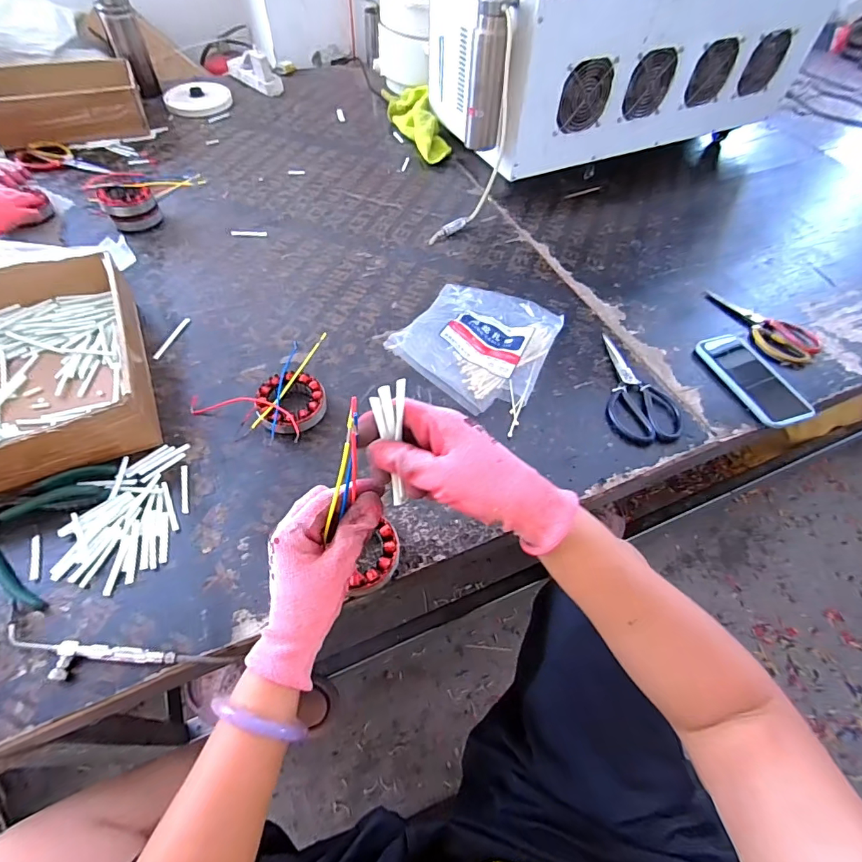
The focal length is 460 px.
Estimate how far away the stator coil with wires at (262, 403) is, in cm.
61.6
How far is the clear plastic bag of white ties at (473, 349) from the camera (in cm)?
67.2
